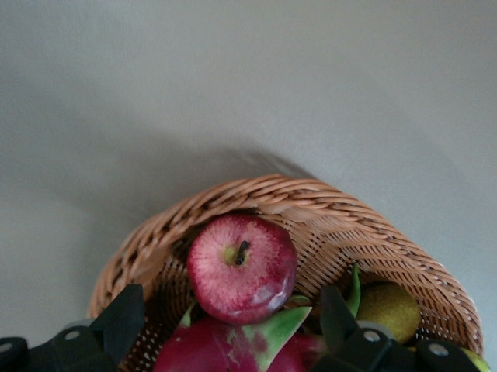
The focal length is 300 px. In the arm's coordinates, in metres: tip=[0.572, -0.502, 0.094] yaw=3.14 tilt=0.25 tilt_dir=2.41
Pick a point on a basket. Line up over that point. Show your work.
Basket: pixel (335, 232)
Spot straight below the gripper: (228, 285)
Gap right in the picture ≈ 0.099 m
Gap up in the picture ≈ 0.000 m
Picture right, in the arm's axes = (cos(yaw), sin(yaw)) = (cos(3.14), sin(3.14)) = (-1.000, 0.002)
Picture up, in the arm's axes = (-sin(yaw), cos(yaw)) = (-0.002, -1.000)
Move = gap right * picture right + gap up * picture up = 0.099 * (-1.000, 0.002) + 0.000 * (-0.002, -1.000) = (-0.099, 0.000) m
Goal = tip + move = (0.572, -0.502) + (-0.099, 0.000) = (0.473, -0.502) m
Length of the move = sqrt((-0.099)^2 + 0.000^2) = 0.099 m
Lined up before moving (within 0.02 m)? 0.099 >= 0.02, so no
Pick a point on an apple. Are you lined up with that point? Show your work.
Apple: pixel (242, 256)
Spot straight below the gripper: (228, 285)
Gap right in the picture ≈ 0.010 m
Gap up in the picture ≈ 0.016 m
Picture right, in the arm's axes = (cos(yaw), sin(yaw)) = (cos(3.14), sin(3.14)) = (-1.000, 0.002)
Picture up, in the arm's axes = (-sin(yaw), cos(yaw)) = (-0.002, -1.000)
Move = gap right * picture right + gap up * picture up = 0.010 * (-1.000, 0.002) + 0.016 * (-0.002, -1.000) = (-0.010, -0.016) m
Goal = tip + move = (0.572, -0.502) + (-0.010, -0.016) = (0.562, -0.518) m
Length of the move = sqrt((-0.010)^2 + (-0.016)^2) = 0.019 m
Lined up (within 0.02 m)? 0.019 < 0.02, so yes
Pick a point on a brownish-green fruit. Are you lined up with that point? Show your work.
Brownish-green fruit: pixel (387, 305)
Spot straight below the gripper: (228, 285)
Gap right in the picture ≈ 0.144 m
Gap up in the picture ≈ -0.069 m
Picture right, in the arm's axes = (cos(yaw), sin(yaw)) = (cos(3.14), sin(3.14)) = (-1.000, 0.002)
Picture up, in the arm's axes = (-sin(yaw), cos(yaw)) = (-0.002, -1.000)
Move = gap right * picture right + gap up * picture up = 0.144 * (-1.000, 0.002) + (-0.069) * (-0.002, -1.000) = (-0.144, 0.069) m
Goal = tip + move = (0.572, -0.502) + (-0.144, 0.069) = (0.428, -0.433) m
Length of the move = sqrt((-0.144)^2 + 0.069^2) = 0.160 m
Lined up (within 0.02 m)? 0.160 >= 0.02, so no
